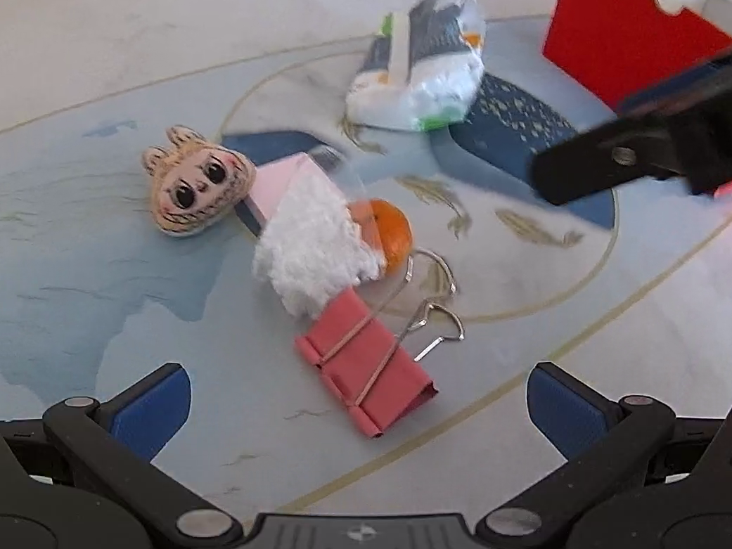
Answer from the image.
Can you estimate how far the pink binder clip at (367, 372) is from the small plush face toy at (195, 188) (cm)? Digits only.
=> 11.8
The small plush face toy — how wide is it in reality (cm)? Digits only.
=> 4.8
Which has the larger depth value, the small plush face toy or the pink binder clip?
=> small plush face toy
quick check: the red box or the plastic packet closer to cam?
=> plastic packet
